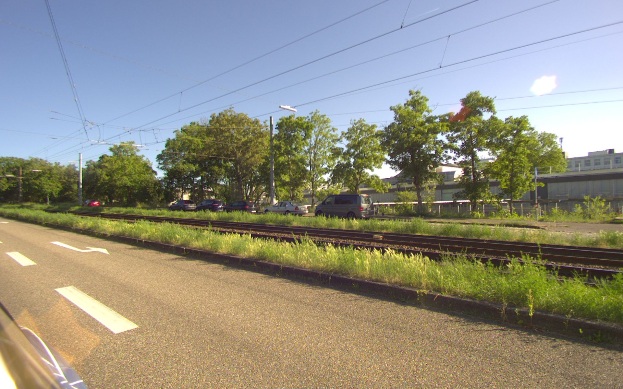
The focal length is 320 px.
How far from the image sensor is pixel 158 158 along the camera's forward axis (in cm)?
4749

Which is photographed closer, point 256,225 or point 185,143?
point 256,225

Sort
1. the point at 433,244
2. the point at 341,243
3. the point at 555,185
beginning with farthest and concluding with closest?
1. the point at 555,185
2. the point at 433,244
3. the point at 341,243

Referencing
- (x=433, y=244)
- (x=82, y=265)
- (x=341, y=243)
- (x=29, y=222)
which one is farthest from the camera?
(x=29, y=222)

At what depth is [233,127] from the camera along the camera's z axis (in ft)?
126

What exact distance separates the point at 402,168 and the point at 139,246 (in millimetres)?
21050

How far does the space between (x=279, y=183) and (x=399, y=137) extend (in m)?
26.4

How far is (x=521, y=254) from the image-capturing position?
27.2 feet

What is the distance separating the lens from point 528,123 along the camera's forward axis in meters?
23.8

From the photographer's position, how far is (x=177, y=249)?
8.81 metres

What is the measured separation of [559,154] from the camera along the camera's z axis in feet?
252

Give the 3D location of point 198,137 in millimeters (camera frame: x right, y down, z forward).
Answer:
(-16522, -8362, 49553)

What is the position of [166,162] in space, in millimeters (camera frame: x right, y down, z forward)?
(-20368, -4353, 47106)

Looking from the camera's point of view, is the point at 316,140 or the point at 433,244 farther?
the point at 316,140

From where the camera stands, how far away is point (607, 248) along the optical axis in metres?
8.88

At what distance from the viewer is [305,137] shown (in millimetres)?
37652

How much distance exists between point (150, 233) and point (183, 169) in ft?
125

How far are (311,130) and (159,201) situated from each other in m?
40.4

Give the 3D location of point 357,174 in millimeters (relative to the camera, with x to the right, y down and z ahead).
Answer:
(5748, -2059, 36985)

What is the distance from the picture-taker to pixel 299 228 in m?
16.3

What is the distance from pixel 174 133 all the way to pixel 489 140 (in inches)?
1538

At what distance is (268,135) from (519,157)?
97.1ft

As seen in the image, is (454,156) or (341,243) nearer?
(341,243)
